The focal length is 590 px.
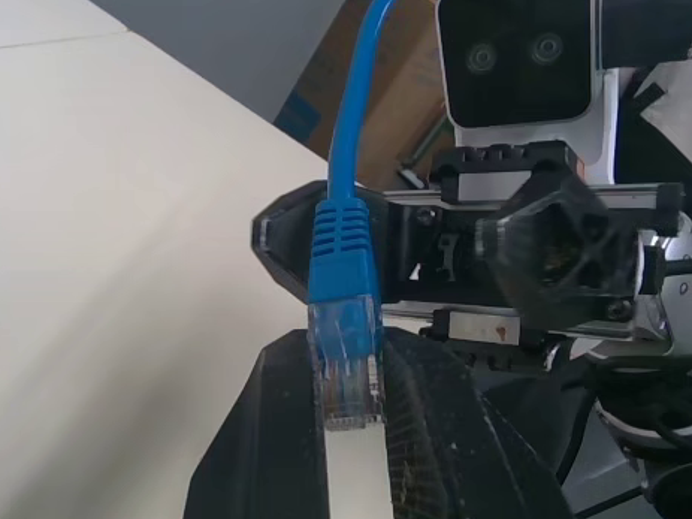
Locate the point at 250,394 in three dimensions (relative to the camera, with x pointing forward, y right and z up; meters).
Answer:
(0.075, -0.012, -0.017)

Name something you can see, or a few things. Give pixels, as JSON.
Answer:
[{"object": "blue cable", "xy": [344, 326]}]

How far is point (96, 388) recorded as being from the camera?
0.782 feet

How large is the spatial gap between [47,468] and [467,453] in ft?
0.615

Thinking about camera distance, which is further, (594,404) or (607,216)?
(594,404)

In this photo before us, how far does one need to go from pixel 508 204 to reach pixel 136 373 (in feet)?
0.651

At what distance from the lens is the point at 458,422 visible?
0.069 meters

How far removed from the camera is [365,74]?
13.2 centimetres

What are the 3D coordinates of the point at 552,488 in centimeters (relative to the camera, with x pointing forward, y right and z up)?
(6.3, 2.2, -2.5)

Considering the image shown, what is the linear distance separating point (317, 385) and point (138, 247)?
0.275 m

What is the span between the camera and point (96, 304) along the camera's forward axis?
0.904 ft

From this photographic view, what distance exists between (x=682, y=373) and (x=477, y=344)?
0.553 ft

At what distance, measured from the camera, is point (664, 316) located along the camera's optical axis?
265 millimetres

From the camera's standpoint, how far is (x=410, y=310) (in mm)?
177

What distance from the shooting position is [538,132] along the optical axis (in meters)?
0.180

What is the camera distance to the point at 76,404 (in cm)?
22.6

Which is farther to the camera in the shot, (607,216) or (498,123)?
(498,123)

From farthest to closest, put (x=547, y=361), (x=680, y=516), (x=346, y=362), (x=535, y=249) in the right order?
(x=680, y=516)
(x=547, y=361)
(x=535, y=249)
(x=346, y=362)
